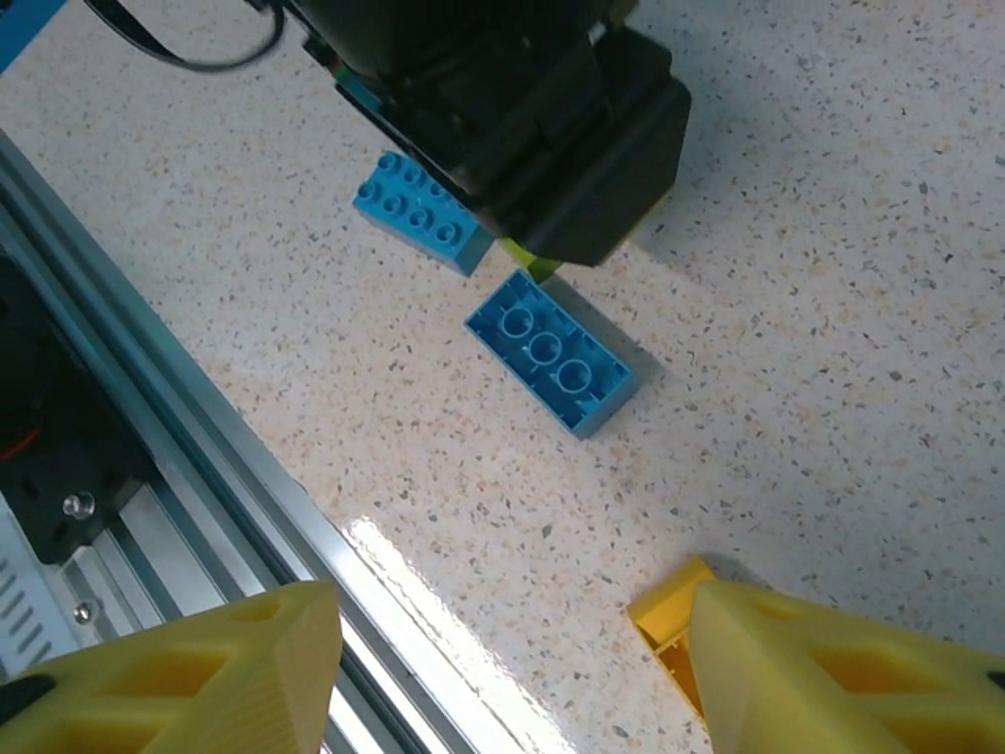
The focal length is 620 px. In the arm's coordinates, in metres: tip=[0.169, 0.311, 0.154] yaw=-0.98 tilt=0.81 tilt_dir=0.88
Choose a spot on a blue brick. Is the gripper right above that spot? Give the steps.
Blue brick: at (550, 354)
Spot straight below the gripper: (624, 592)
Offset right in the picture ≈ -0.020 m
Offset up in the picture ≈ 0.087 m
Picture right, in the arm's axes = (cos(yaw), sin(yaw)) = (cos(-0.98), sin(-0.98)) = (0.557, -0.830)
Picture up, in the arm's axes = (-sin(yaw), cos(yaw)) = (0.830, 0.557)
Move = offset right · picture right + offset up · picture up = -0.020 · (0.557, -0.830) + 0.087 · (0.830, 0.557) = (0.061, 0.065) m
New position = tip + move = (0.169, 0.311) + (0.061, 0.065) = (0.230, 0.376) m
Length of the move = √(0.061² + 0.065²) = 0.089 m
Lined up (within 0.02 m)? 0.089 ≥ 0.02, so no
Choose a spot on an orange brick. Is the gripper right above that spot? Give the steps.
Orange brick: at (672, 616)
Spot straight below the gripper: (624, 592)
Offset right in the picture ≈ 0.017 m
Offset up in the picture ≈ -0.008 m
Picture right, in the arm's axes = (cos(yaw), sin(yaw)) = (cos(-0.98), sin(-0.98)) = (0.557, -0.830)
Picture up, in the arm's axes = (-sin(yaw), cos(yaw)) = (0.830, 0.557)
Move = offset right · picture right + offset up · picture up = 0.017 · (0.557, -0.830) + (-0.008) · (0.830, 0.557) = (0.003, -0.019) m
New position = tip + move = (0.169, 0.311) + (0.003, -0.019) = (0.172, 0.292) m
Length of the move = √(0.003² + (-0.019)²) = 0.019 m
Lined up (within 0.02 m)? 0.019 < 0.02, so yes
